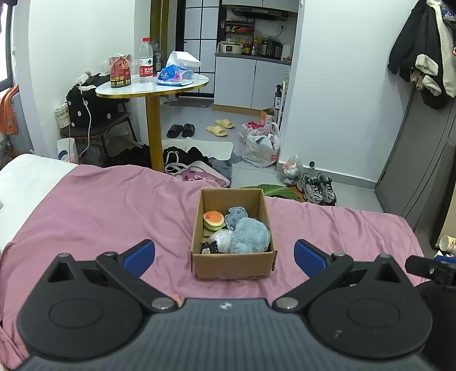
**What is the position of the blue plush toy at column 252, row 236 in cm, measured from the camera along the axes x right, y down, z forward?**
(5.3, 8.4, 39.2)

